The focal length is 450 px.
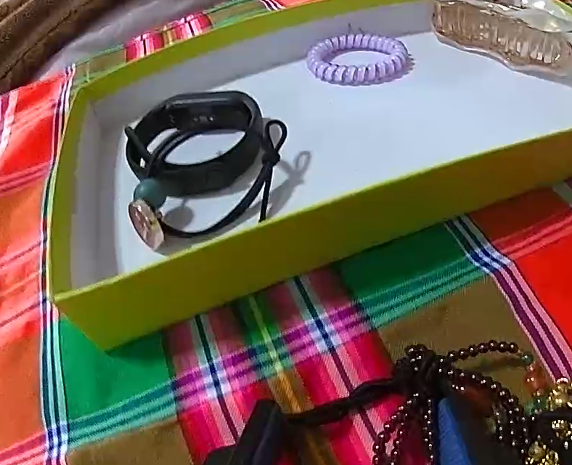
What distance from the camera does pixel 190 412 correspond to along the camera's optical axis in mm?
126

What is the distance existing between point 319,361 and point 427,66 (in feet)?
0.559

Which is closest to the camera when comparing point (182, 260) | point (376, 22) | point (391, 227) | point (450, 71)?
point (182, 260)

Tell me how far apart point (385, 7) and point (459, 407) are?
22.5 cm

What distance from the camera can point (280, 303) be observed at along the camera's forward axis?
0.146 meters

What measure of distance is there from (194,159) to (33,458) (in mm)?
141

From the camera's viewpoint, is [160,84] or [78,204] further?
[160,84]

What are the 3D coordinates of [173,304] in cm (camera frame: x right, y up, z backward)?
(-3.6, -2.2, -13.9)

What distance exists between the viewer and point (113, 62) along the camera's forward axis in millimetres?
297

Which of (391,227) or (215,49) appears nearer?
(391,227)

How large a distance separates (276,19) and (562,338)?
0.687 ft

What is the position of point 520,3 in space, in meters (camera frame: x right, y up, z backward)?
(0.126, 0.137, -0.207)

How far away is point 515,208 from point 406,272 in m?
0.052

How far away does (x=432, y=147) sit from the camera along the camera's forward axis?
0.585 ft

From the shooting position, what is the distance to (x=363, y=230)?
142 millimetres

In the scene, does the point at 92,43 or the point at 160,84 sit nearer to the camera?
the point at 160,84

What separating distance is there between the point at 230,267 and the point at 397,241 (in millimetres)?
59

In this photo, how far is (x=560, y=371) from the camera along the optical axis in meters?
0.111

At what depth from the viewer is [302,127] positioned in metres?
0.200

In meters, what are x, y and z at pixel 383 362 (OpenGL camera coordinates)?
(0.028, -0.038, -0.125)

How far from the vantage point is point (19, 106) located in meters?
0.287

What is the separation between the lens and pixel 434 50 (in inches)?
9.10

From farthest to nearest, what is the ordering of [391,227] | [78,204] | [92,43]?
[92,43], [78,204], [391,227]
